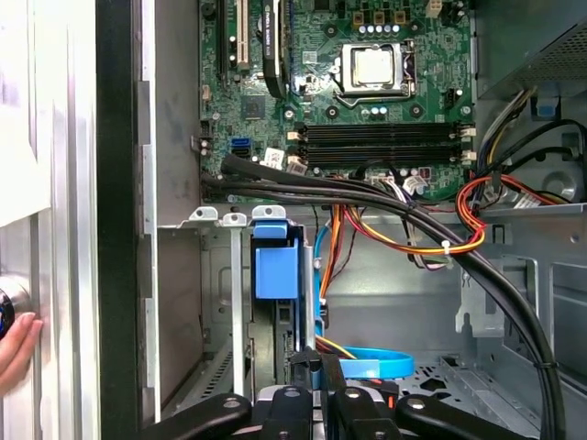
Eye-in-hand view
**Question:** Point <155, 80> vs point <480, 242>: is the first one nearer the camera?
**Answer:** yep

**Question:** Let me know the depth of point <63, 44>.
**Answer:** 355 millimeters

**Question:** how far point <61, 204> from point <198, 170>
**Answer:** 147 millimeters

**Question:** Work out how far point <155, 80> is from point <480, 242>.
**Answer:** 222 millimeters

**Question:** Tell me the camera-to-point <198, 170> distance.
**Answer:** 330 millimeters

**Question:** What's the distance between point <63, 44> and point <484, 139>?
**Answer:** 411 millimeters

